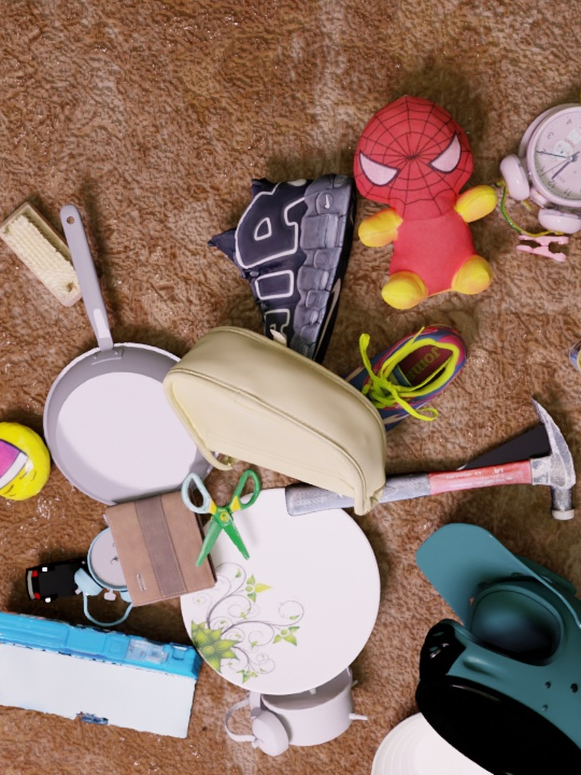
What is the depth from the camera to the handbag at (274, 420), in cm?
103.6
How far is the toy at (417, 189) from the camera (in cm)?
104.5
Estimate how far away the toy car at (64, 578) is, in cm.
115.3
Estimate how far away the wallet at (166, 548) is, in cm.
110.9
